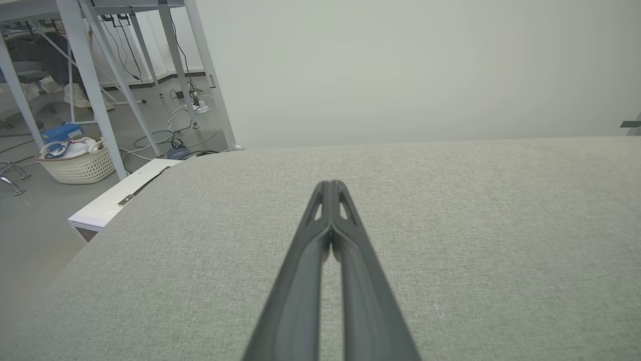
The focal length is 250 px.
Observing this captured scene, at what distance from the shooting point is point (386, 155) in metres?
0.42

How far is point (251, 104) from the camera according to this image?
691 mm

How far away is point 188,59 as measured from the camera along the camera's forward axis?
249.5cm

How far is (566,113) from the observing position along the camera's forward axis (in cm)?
64.0

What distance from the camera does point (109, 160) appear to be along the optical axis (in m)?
1.16

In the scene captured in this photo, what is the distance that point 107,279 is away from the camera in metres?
0.26

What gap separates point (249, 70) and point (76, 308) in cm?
57.4

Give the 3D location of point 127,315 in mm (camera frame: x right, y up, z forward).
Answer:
(-185, -139, 225)

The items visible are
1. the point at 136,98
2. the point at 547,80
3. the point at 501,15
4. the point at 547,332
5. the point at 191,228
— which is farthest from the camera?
the point at 136,98

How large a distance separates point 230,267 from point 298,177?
0.540 ft

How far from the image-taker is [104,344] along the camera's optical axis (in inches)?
8.06

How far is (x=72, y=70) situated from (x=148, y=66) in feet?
1.89

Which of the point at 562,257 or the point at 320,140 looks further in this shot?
the point at 320,140

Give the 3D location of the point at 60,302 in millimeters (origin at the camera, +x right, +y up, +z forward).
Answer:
(-282, -143, 246)

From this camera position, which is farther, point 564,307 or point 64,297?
point 64,297

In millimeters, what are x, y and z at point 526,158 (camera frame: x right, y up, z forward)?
(331, 20, 383)

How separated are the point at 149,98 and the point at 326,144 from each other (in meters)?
2.37

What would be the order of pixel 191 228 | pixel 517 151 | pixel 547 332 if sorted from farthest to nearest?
pixel 517 151 > pixel 191 228 > pixel 547 332

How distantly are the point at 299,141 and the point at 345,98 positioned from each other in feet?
0.63

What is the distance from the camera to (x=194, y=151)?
4.472 feet

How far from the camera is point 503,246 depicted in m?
0.25

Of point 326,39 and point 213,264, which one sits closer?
point 213,264

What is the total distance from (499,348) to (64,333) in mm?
384
